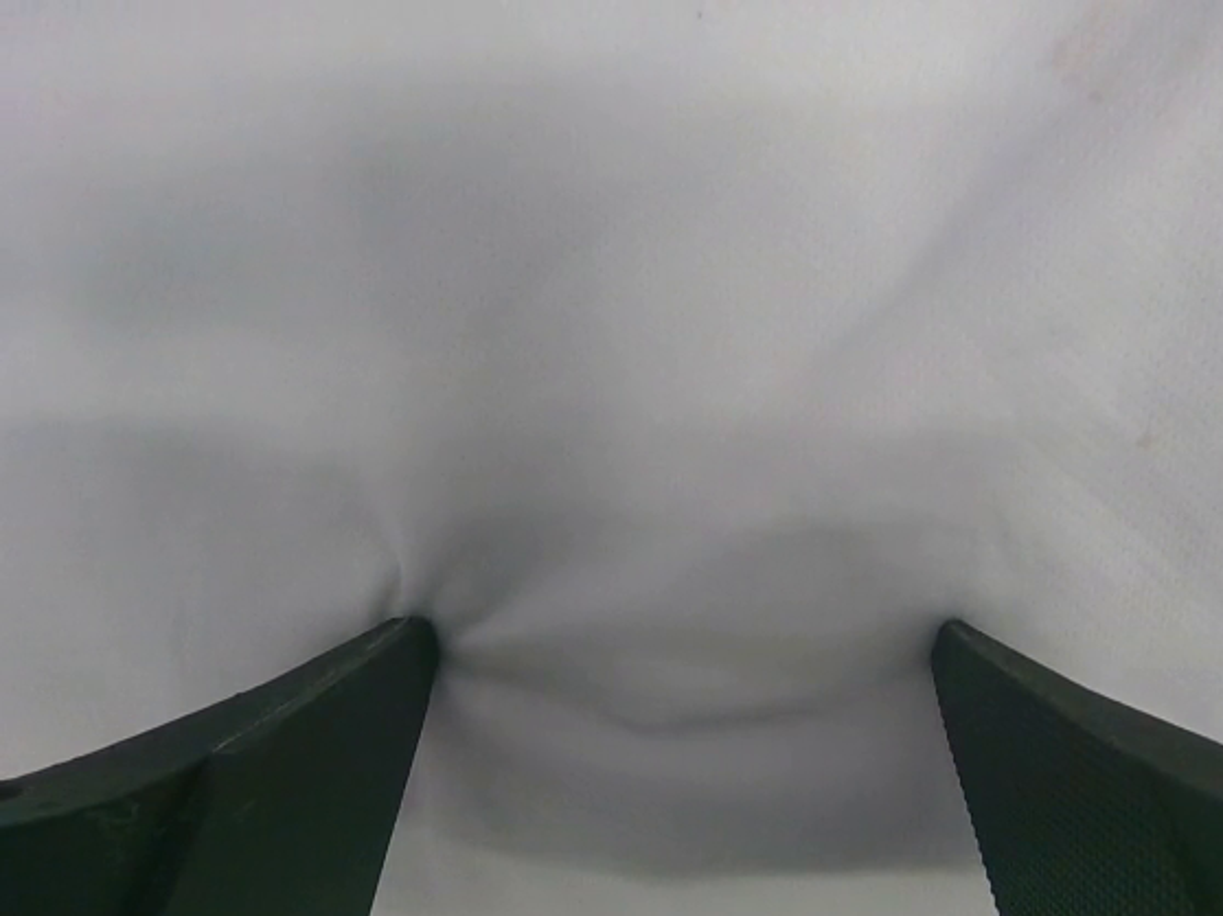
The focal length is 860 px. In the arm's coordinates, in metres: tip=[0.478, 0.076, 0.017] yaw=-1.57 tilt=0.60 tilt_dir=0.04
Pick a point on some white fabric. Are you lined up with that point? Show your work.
White fabric: at (693, 351)
Going straight down, the gripper lands at: (676, 637)
Gap right in the image ≈ 0.002 m
Gap up in the image ≈ 0.049 m
Image right, in the arm's axes = (cos(yaw), sin(yaw)) = (cos(-1.57), sin(-1.57)) = (0.001, -1.000)
Image up, in the arm's axes = (-sin(yaw), cos(yaw)) = (1.000, 0.001)
Move = gap right · image right + gap up · image up = 0.002 · (0.001, -1.000) + 0.049 · (1.000, 0.001) = (0.049, -0.002) m
Goal = tip + move = (0.478, 0.076) + (0.049, -0.002) = (0.527, 0.074) m
Distance to move = √(0.049² + (-0.002)²) = 0.049 m
Lined up (within 0.02 m)? 0.049 ≥ 0.02, so no
